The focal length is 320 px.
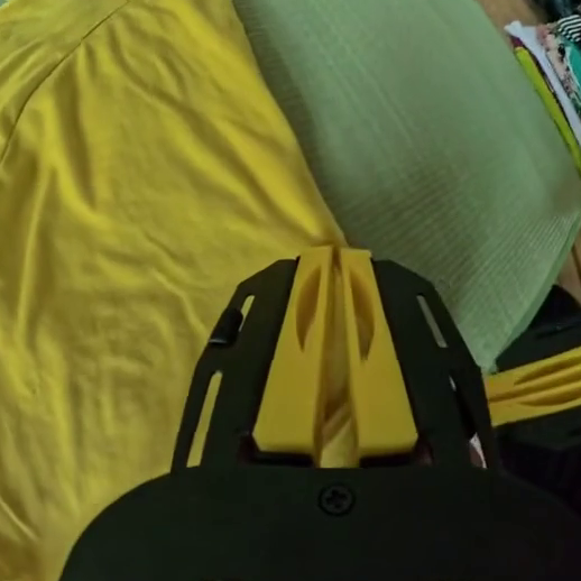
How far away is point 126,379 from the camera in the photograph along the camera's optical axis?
17.6 cm

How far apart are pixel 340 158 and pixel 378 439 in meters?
0.252

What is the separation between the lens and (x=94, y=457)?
16.1 cm

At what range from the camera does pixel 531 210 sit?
0.380m

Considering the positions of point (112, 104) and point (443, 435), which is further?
point (112, 104)

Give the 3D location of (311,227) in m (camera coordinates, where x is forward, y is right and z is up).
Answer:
(0.221, 0.014, 0.045)

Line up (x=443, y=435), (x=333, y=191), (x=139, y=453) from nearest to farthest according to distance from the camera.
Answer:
(x=443, y=435) < (x=139, y=453) < (x=333, y=191)

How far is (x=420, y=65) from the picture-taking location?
0.316 metres

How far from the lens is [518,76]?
0.433 metres

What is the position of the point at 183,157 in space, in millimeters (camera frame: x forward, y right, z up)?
(198, -75, 88)

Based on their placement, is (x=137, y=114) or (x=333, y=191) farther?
(x=333, y=191)

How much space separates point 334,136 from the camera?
0.865 feet

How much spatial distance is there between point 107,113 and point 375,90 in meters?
0.259

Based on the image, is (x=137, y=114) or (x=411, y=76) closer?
(x=137, y=114)

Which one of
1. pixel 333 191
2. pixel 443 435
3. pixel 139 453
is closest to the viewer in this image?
pixel 443 435

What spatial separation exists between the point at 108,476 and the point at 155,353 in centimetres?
8.6

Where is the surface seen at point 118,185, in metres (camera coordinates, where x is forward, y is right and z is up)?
(0.181, -0.112, 0.064)

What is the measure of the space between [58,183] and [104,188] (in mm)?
33

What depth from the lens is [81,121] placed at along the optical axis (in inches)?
6.69

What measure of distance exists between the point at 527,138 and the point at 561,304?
29.3cm

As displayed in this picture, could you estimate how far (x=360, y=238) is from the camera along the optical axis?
0.874ft

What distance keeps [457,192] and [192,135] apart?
0.286 meters

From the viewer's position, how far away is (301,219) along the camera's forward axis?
0.221m
